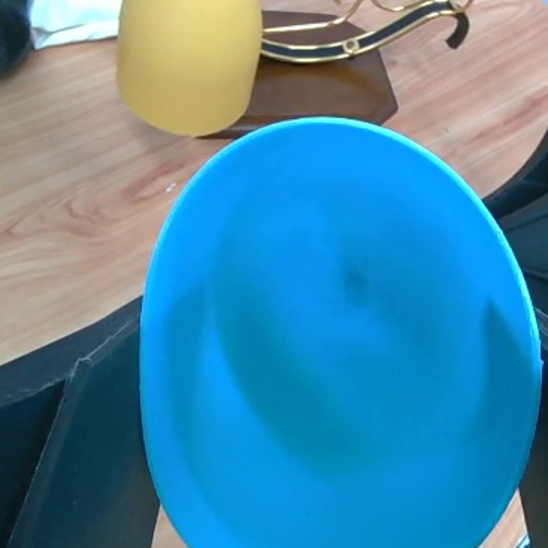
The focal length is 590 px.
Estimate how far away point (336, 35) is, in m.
0.547
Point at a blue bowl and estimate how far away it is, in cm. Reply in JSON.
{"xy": [341, 351], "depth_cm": 14.8}
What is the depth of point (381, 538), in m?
0.119
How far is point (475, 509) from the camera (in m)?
0.115
